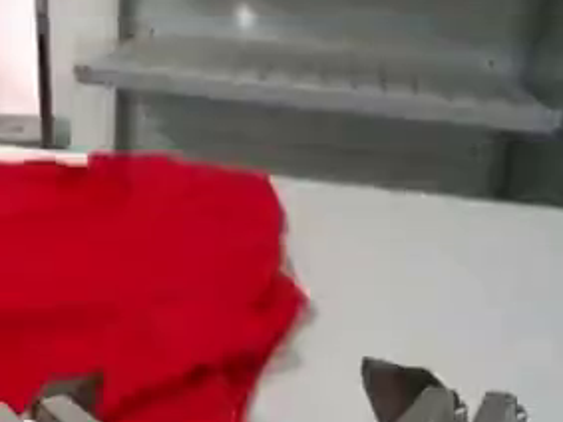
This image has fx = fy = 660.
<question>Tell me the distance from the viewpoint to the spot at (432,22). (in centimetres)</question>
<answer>150.2cm from the camera.</answer>
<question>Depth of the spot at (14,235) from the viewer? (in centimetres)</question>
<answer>Depth: 40.8cm.</answer>
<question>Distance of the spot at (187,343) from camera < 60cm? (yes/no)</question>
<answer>yes</answer>
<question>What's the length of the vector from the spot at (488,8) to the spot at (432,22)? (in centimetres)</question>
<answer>The distance is about 11.7cm.</answer>
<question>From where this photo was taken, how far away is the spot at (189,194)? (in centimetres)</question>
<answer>It's about 50.2cm away.</answer>
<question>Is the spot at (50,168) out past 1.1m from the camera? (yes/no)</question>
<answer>no</answer>
